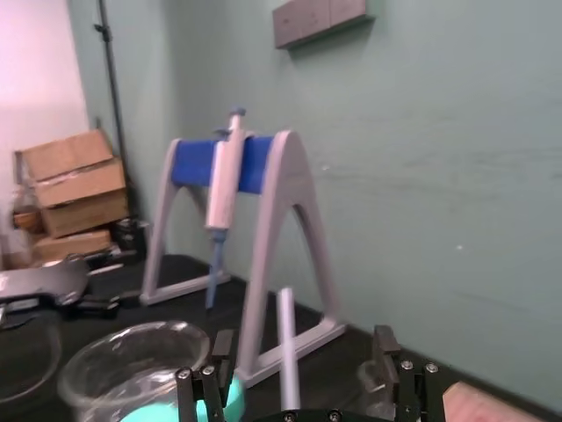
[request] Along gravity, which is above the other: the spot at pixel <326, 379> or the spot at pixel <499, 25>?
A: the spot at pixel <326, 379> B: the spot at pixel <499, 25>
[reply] B
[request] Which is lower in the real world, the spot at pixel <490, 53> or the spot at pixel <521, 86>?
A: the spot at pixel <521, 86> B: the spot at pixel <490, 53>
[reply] A
